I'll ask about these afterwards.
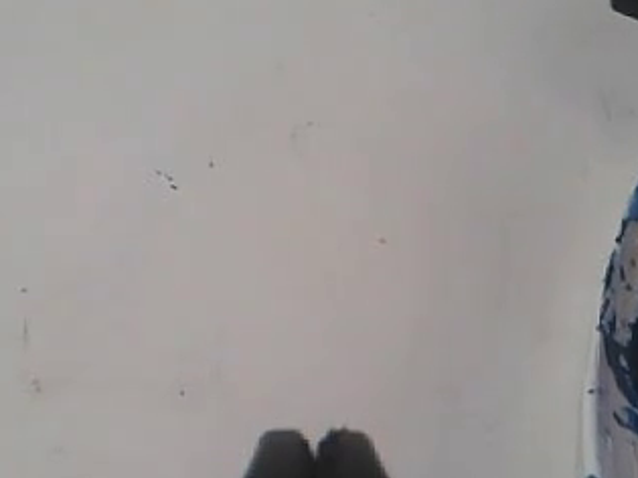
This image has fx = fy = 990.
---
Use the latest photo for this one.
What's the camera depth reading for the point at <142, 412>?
around 25.6 cm
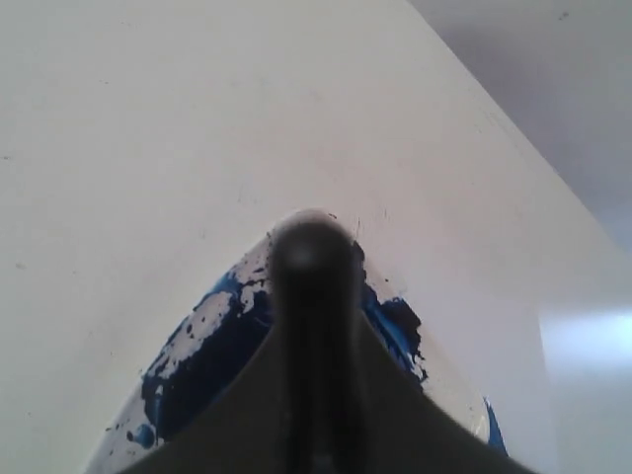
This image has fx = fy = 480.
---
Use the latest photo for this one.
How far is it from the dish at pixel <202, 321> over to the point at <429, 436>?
around 20.8 cm
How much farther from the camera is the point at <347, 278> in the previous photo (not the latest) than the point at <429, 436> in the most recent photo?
23.5 cm
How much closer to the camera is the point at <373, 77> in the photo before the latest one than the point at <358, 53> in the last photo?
10.1 cm
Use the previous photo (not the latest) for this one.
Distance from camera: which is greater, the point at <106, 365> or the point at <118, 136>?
the point at <118, 136>
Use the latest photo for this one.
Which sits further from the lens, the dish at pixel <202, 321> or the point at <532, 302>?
the point at <532, 302>
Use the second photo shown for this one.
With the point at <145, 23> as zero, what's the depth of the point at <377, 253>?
around 7.7 cm
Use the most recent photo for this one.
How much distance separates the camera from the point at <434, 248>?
around 43.8 cm
